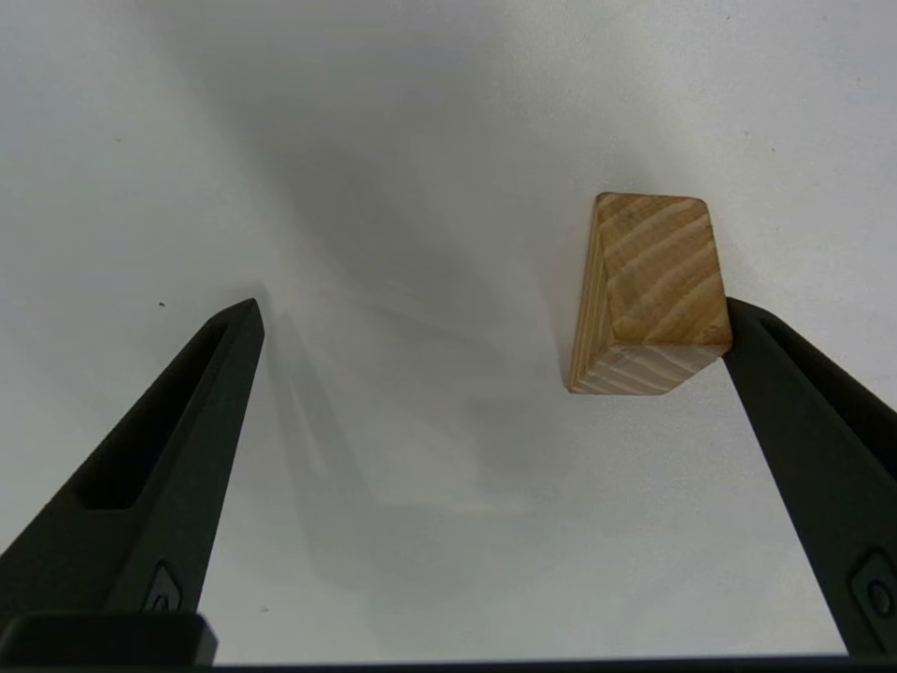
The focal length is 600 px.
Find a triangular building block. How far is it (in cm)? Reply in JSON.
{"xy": [650, 290], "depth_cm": 12.2}
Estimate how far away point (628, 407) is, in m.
0.152
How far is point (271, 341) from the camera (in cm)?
13.8
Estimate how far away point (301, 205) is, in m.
0.126
